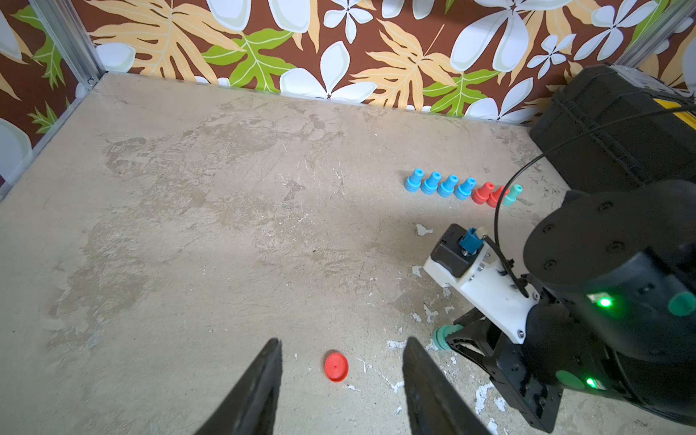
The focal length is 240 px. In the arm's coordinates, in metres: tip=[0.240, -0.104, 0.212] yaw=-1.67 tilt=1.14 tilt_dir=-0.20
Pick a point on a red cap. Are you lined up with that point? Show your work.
Red cap: pixel (335, 366)
Going straight down, the gripper lands at: (303, 390)
Gap right in the image: about 0.033 m
Gap up in the image: about 0.021 m
Image right, in the arm's axes = (cos(yaw), sin(yaw)) = (cos(-1.67), sin(-1.67)) = (-0.099, -0.995)
Image up, in the arm's axes = (-sin(yaw), cos(yaw)) = (0.995, -0.099)
Move = gap right * image right + gap up * image up = 0.033 * (-0.099, -0.995) + 0.021 * (0.995, -0.099) = (0.018, -0.035) m
Target = tip + move = (0.240, -0.104) + (0.018, -0.035) = (0.258, -0.139) m
Distance to move = sqrt(0.018^2 + (-0.035)^2) = 0.039 m
Lined up (within 0.02 m)? 0.039 >= 0.02, so no
